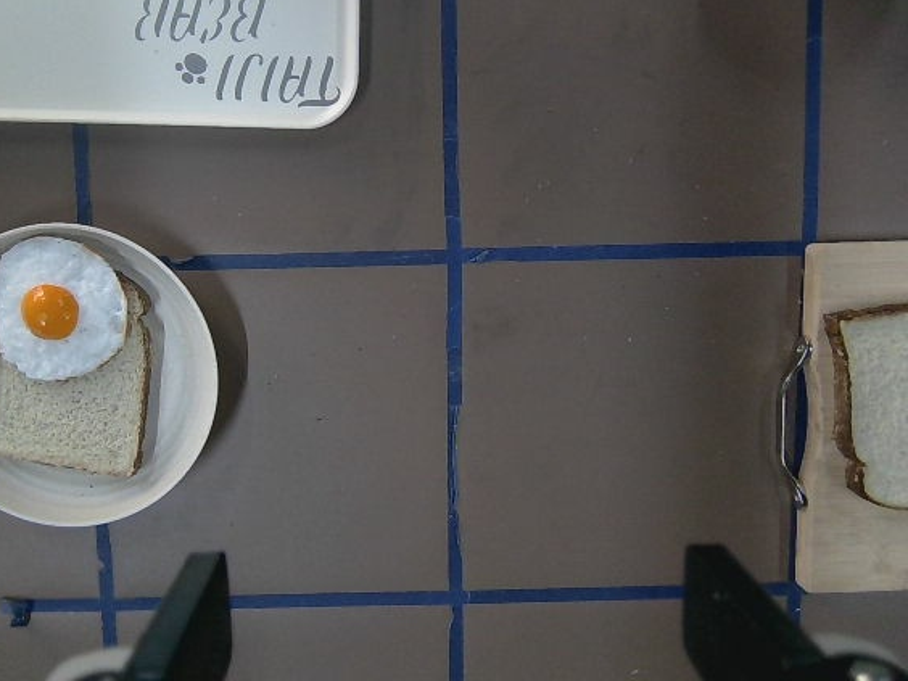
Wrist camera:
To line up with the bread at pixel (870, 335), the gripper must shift right.
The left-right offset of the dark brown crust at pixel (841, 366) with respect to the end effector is 274 millimetres right.
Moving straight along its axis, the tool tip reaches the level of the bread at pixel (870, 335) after 320 millimetres.
